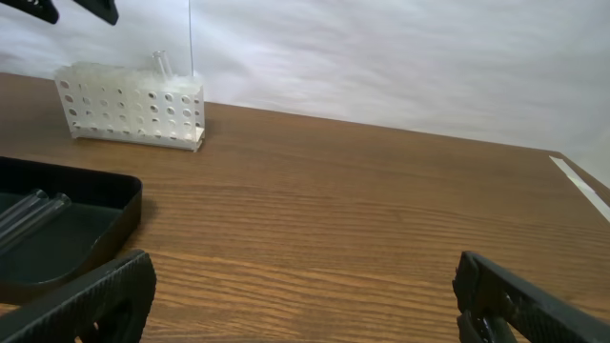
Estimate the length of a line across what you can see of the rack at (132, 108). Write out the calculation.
True span: about 19.1 cm
Edges: (56, 87), (203, 104)
Span in the image = sqrt((203 - 56)^2 + (104 - 87)^2) = 148 px
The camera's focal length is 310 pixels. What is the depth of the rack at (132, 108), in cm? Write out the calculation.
Depth = focal length * true span / span in the image = 310 * 19.1 / 148 = 40.0 cm
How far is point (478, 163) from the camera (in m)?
0.56
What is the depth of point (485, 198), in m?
0.47
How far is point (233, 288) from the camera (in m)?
0.28
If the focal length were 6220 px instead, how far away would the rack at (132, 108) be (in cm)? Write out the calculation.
Depth = focal length * true span / span in the image = 6220 * 19.1 / 148 = 802.7 cm
